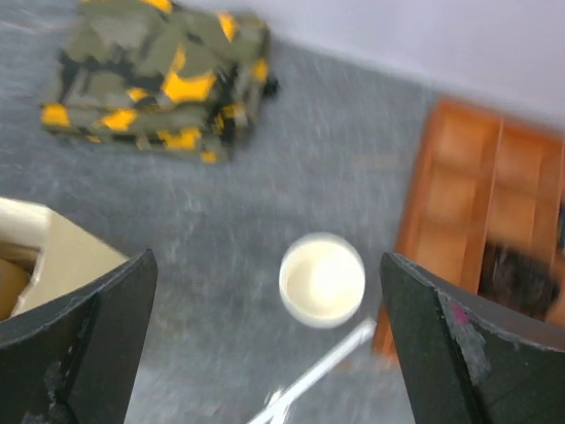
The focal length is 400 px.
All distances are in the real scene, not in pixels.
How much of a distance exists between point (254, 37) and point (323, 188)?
0.230m

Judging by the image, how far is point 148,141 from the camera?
21.15 inches

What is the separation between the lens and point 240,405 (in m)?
0.460

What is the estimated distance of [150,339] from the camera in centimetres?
47.6

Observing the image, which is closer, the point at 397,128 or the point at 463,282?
the point at 463,282

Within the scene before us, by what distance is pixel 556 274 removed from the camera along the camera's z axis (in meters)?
0.462

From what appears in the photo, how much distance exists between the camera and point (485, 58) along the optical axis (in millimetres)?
552

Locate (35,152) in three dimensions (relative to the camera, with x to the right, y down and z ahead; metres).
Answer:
(-0.340, -0.082, 0.540)

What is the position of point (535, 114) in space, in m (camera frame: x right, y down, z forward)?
(0.384, -0.148, 0.611)

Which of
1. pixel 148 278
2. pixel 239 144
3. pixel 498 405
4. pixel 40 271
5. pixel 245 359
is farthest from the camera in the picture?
pixel 239 144

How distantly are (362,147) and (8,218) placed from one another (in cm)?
43.4

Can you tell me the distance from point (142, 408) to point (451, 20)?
23.82 inches

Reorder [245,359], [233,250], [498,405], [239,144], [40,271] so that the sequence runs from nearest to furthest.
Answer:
1. [498,405]
2. [40,271]
3. [245,359]
4. [233,250]
5. [239,144]

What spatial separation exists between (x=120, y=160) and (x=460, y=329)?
534 mm

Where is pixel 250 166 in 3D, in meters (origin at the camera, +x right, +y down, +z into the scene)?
(-0.044, -0.063, 0.552)

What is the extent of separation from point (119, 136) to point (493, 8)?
49.8cm

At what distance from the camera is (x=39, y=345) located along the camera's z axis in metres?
0.073

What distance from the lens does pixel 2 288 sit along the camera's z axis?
388 millimetres

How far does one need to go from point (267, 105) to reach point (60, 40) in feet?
1.101

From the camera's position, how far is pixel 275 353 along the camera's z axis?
480mm

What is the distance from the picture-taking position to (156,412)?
45.3cm

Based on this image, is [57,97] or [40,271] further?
[57,97]

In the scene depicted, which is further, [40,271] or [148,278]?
[40,271]
